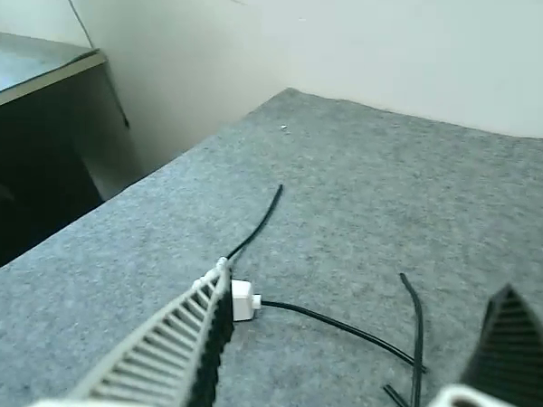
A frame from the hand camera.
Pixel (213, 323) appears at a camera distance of 10 centimeters.
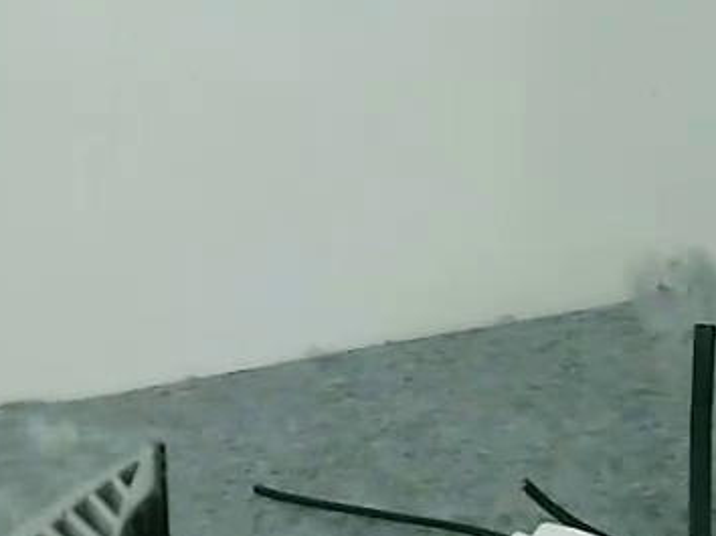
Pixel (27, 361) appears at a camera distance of 52 centimeters.
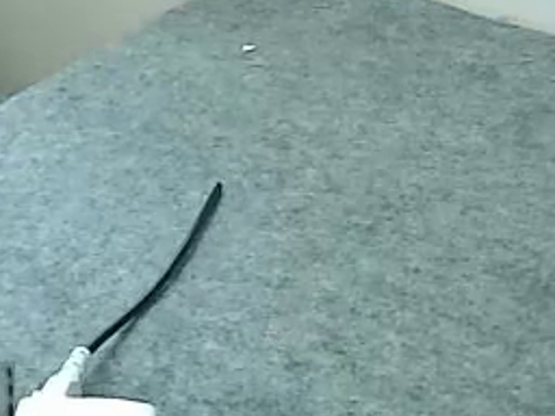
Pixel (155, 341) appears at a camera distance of 39 centimeters.
